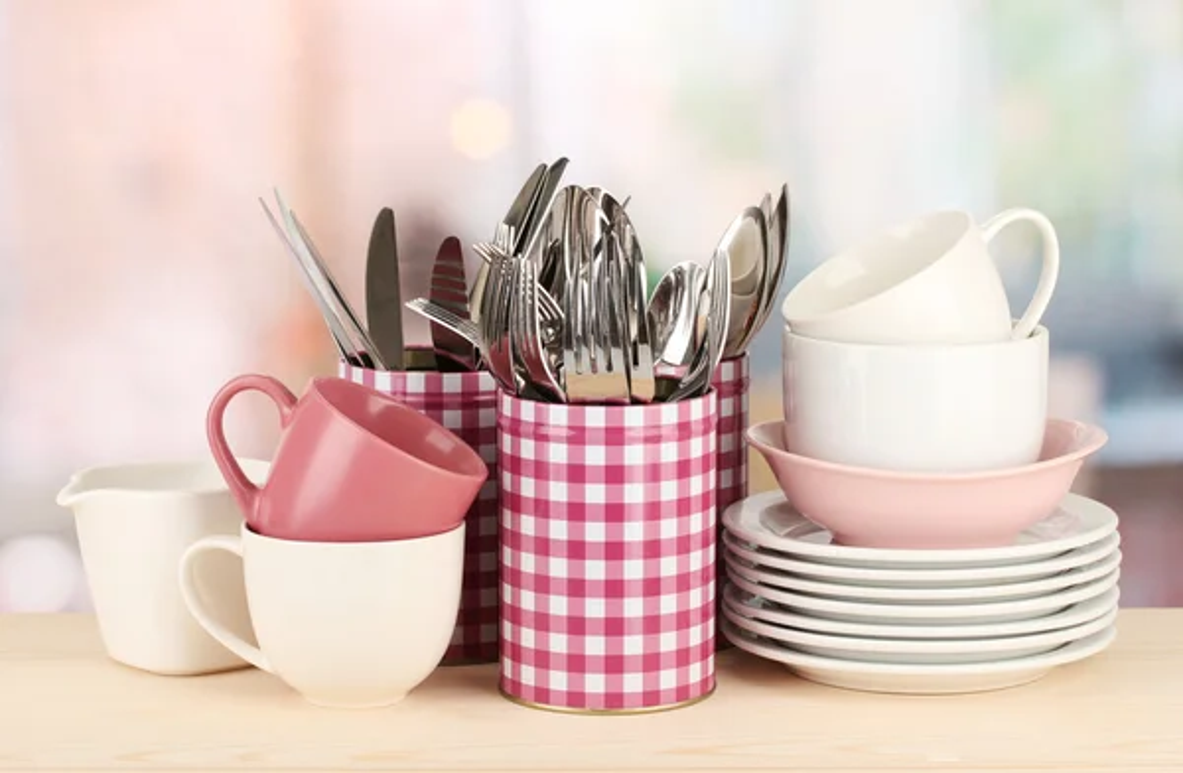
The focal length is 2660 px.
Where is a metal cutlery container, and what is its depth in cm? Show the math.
Position in the image: (608, 553)
Edge pixels: (608, 407), (608, 710)
Apparent span = 710 − 407 = 303 px
True span ≈ 14.6 cm
Distance = focal length × true span ÷ apparent span = 2660 × 14.6 ÷ 303 = 128.2 cm
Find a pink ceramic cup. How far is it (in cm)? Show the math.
Position in the image: (349, 466)
Edge pixels: (209, 442), (480, 488)
Apparent span = √((480 − 209)² + (488 − 442)²) = 275 px
True span ≈ 12.9 cm
Distance = focal length × true span ÷ apparent span = 2660 × 12.9 ÷ 275 = 124.8 cm
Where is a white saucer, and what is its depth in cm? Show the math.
Position in the image: (815, 539)
Edge pixels: (724, 523), (1107, 535)
Apparent span = √((1107 − 724)² + (535 − 523)²) = 383 px
True span ≈ 19.6 cm
Distance = focal length × true span ÷ apparent span = 2660 × 19.6 ÷ 383 = 136.1 cm
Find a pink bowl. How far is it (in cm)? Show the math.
Position in the image: (929, 493)
Edge pixels: (787, 493), (1071, 486)
Apparent span = √((1071 − 787)² + (493 − 486)²) = 284 px
True span ≈ 13.9 cm
Distance = focal length × true span ÷ apparent span = 2660 × 13.9 ÷ 284 = 130.2 cm
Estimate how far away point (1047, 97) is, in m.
1.533
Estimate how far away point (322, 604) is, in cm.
125.6
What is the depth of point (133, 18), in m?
1.523
